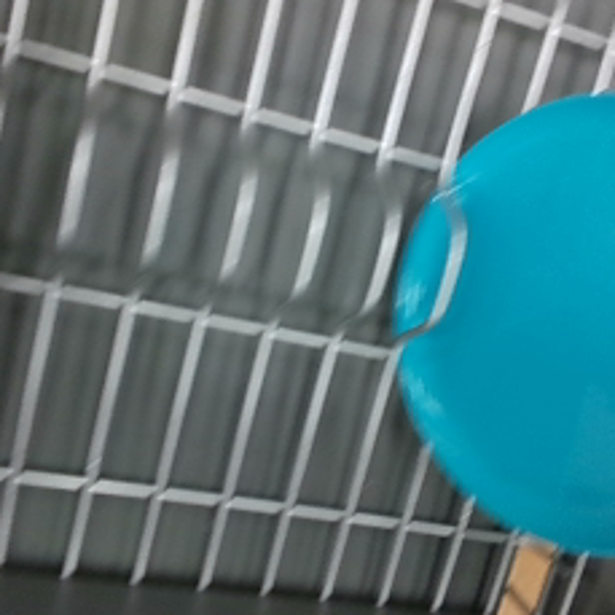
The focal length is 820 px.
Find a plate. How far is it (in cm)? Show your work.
Pixel: (562, 388)
Endpoints: (561, 103), (561, 543)
Size in the image = 543 − 103 = 440 px
Physical size ≈ 17.2 cm
Distance from the camera = focal length × physical size ÷ size in the image = 820 × 17.2 ÷ 440 = 32.1 cm
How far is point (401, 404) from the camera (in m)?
0.402
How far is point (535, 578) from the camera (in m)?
0.423
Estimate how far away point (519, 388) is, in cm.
34.7
